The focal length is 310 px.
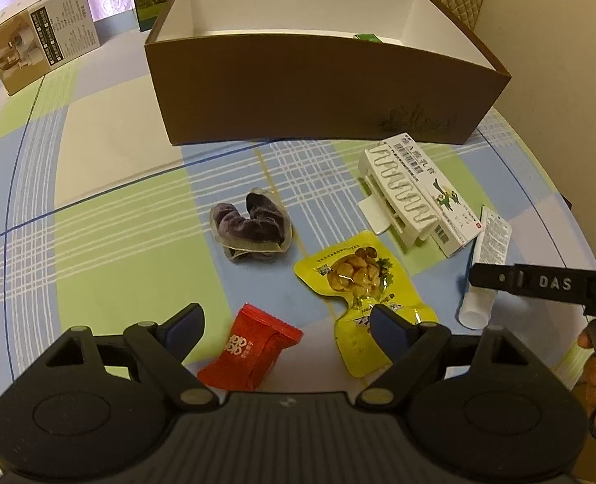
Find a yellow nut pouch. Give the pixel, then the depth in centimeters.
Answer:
(359,284), 22.2 centimeters

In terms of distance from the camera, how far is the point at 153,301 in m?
0.22

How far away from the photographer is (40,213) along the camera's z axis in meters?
0.23

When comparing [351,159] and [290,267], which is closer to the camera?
[290,267]

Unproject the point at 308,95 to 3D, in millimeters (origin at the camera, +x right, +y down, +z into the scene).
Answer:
(10, -128, 248)

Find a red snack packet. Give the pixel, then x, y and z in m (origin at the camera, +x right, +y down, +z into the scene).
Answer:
[251,350], at (-0.031, 0.074, 0.200)

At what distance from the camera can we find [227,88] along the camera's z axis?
0.23m

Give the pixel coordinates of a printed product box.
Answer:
(39, 49)

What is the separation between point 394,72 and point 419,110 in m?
0.06

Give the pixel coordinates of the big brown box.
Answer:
(320, 86)

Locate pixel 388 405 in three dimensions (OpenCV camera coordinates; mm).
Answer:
(20, 36, 59)

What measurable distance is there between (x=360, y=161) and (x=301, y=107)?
7.2cm

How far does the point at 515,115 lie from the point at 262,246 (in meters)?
0.97

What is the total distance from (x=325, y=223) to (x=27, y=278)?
0.949 ft

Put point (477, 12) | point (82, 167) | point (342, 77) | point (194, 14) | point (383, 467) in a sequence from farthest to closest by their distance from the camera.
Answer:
1. point (477, 12)
2. point (194, 14)
3. point (82, 167)
4. point (342, 77)
5. point (383, 467)

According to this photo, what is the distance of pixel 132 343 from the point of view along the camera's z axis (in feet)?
0.26

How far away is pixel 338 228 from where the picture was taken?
26.5cm

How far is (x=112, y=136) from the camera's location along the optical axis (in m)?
0.28

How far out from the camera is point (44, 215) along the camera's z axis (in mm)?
233

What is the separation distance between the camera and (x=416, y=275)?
0.25m

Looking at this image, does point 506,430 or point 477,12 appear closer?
point 506,430
